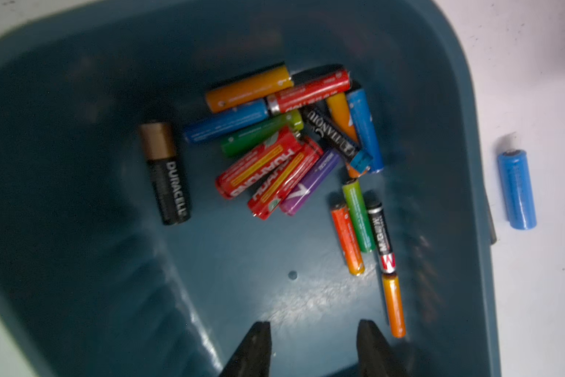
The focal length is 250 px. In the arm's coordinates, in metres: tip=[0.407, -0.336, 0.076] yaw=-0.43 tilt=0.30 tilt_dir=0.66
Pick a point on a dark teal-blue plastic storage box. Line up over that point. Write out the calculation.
Dark teal-blue plastic storage box: pixel (82, 281)
Where the gripper would land: (303, 257)
Gap right in the picture ≈ -0.090 m
Gap up in the picture ≈ 0.018 m (measured parallel to the ground, though from here the point appears below the landing spot)
Picture right, in the arm's axes = (cos(yaw), sin(yaw)) = (cos(-0.43), sin(-0.43)) = (0.909, -0.417)
Picture up, in the arm's axes = (-sin(yaw), cos(yaw)) = (0.417, 0.909)
Move = gap right · picture right + gap up · picture up = -0.090 · (0.909, -0.417) + 0.018 · (0.417, 0.909) = (-0.074, 0.054) m
Goal = tip + move = (0.407, -0.336) + (-0.074, 0.054) = (0.333, -0.282) m
Length of the move = √((-0.074)² + 0.054²) = 0.092 m
Lined up to begin with (within 0.02 m)? 0.092 ≥ 0.02, so no
